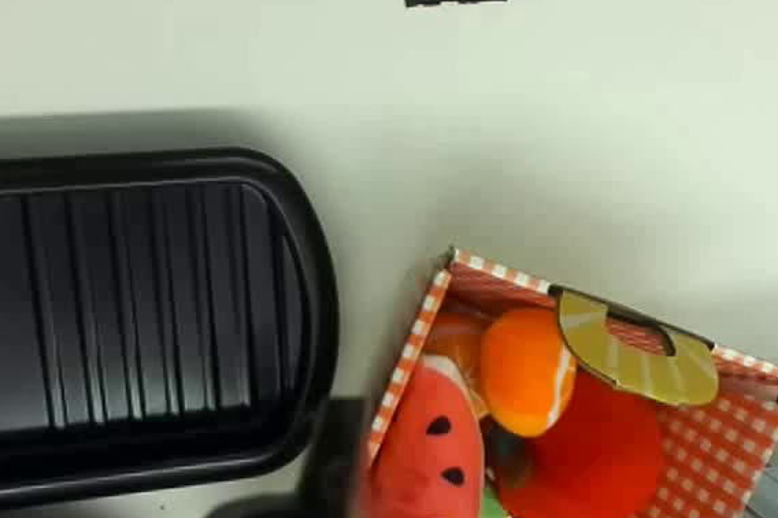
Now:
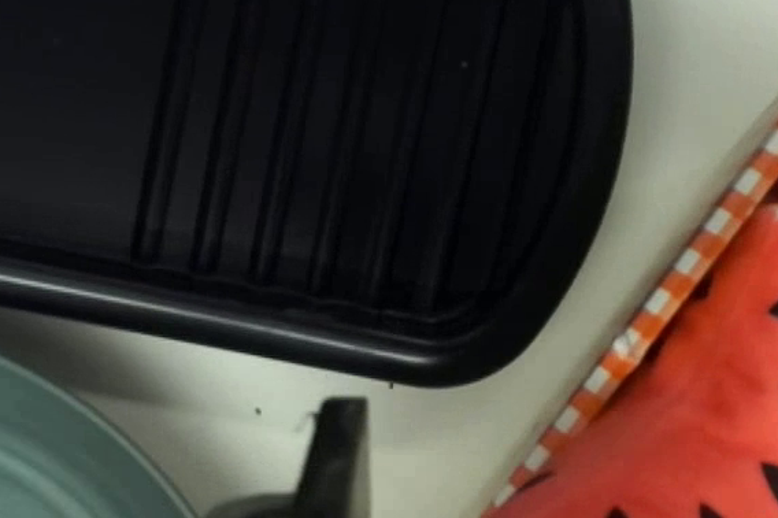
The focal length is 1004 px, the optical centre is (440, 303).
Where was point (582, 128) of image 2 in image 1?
[311, 305]
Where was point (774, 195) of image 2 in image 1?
[439, 295]
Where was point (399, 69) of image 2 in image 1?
[188, 284]
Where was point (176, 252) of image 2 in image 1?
[80, 433]
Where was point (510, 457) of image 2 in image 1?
hidden
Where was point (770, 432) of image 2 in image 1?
[435, 503]
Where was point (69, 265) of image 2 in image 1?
[19, 471]
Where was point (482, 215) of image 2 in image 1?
[267, 354]
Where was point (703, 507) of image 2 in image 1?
out of view
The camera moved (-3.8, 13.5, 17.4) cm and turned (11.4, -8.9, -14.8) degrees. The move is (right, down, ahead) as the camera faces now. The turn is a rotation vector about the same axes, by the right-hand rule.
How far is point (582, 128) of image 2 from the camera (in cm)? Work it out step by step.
Match in image 1: (311, 305)
Lens distortion: small
Corrected for the turn = (311, 305) rotated by (-11.4, 8.9, 14.8) degrees = (443, 491)
Parallax in y = 491 − 128 = 363 px
Pixels from centre = 491 − 303 = 188 px
Depth = (focal length × move down − pixels from centre × move ahead) / parallax = (1004 × 13.5 − 188 × 17.4) / 363 = (13554 − 3271.2) / 363 = 10282.8 / 363 = 28.3 cm
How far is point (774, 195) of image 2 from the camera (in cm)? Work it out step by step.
Match in image 1: (439, 295)
Lens distortion: small
Corrected for the turn = (439, 295) rotated by (-11.4, 8.9, 14.8) degrees = (572, 517)
Parallax in y = 517 − 195 = 322 px
Pixels from centre = 517 − 303 = 214 px
Depth = (focal length × move down − pixels from centre × move ahead) / parallax = (1004 × 13.5 − 214 × 17.4) / 322 = (13554 − 3723.6) / 322 = 9830.4 / 322 = 30.5 cm
